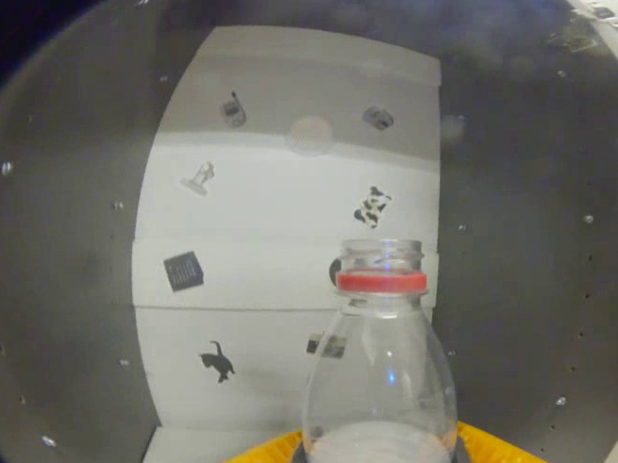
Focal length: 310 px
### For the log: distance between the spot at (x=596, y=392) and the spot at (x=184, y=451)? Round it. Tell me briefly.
Close to 39 centimeters.

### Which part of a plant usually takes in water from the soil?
The roots

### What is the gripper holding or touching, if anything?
It appears to be holding a clear plastic bottle.

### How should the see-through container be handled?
Grip gently and keep it upright

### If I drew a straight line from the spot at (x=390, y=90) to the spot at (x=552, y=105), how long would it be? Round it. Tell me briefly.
My estimate is 24 centimeters.

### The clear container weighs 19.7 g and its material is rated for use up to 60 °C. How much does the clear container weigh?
The clear container weighs 19.7 g.

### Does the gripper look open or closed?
Apparently closed around an object

